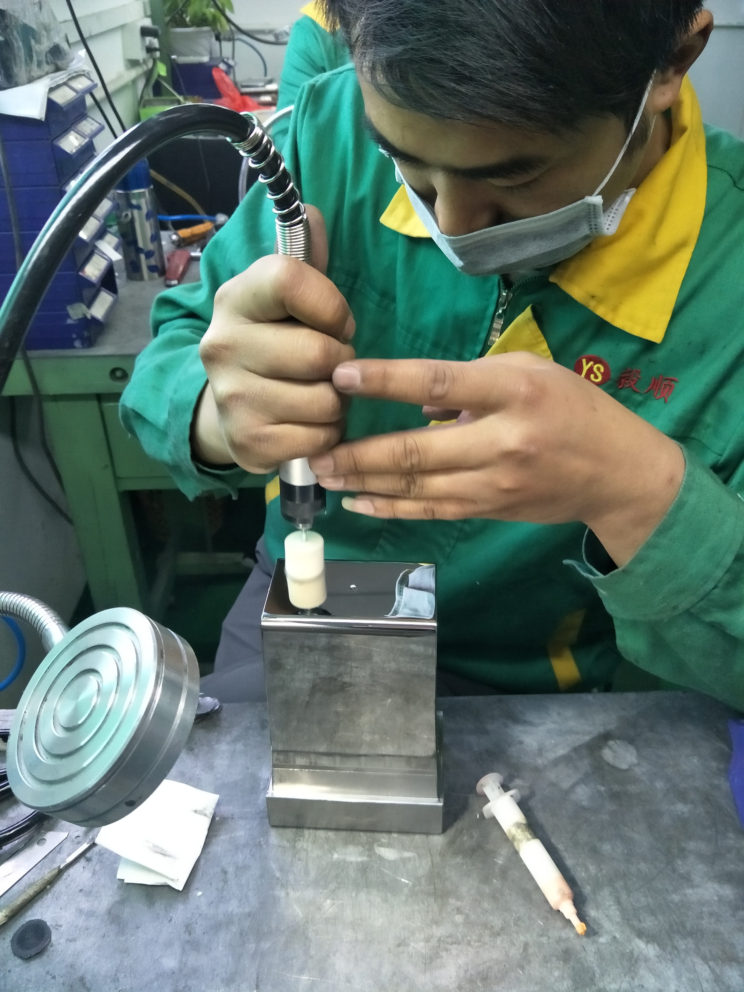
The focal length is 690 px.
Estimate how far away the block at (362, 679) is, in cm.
41.4
